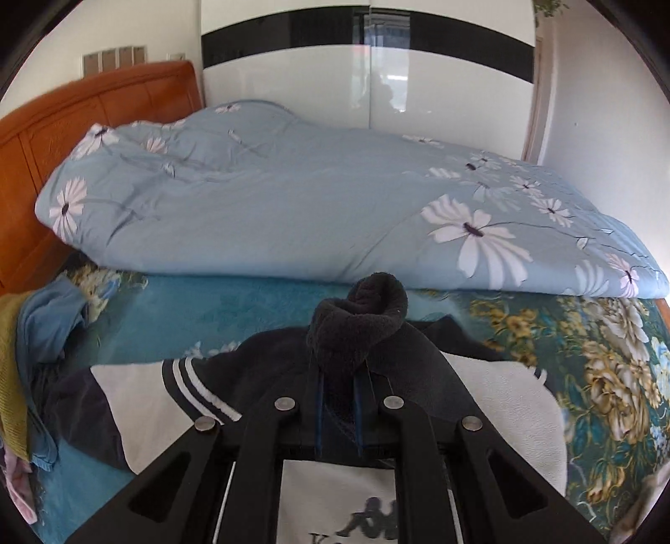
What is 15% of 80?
It's 12

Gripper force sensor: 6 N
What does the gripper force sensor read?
The gripper force sensor reads 6 N.

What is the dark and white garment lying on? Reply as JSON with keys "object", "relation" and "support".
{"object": "dark and white garment", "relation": "on", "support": "bed"}

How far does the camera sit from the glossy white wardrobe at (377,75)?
Roughly 42.0 inches from the viewpoint.

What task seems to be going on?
Handling or folding clothes

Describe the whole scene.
A gripper is over a bed, at a dark and white garment with striped sleeves. A light blue floral duvet lies across the far side of the bed, and more fabric items are at the left edge. Behind the bed are a wooden headboard and a glossy white wardrobe with a black band.

